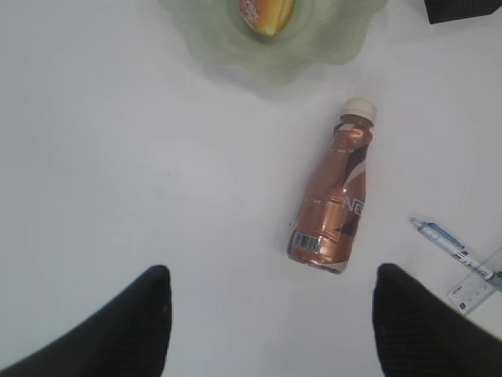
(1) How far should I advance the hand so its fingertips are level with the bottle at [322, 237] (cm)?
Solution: 21.8 centimeters.
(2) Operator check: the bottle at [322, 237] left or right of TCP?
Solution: Right.
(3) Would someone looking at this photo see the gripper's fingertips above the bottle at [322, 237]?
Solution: No.
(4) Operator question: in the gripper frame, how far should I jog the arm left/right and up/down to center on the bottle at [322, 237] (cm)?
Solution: Right 4.7 centimeters; down 9.8 centimeters.
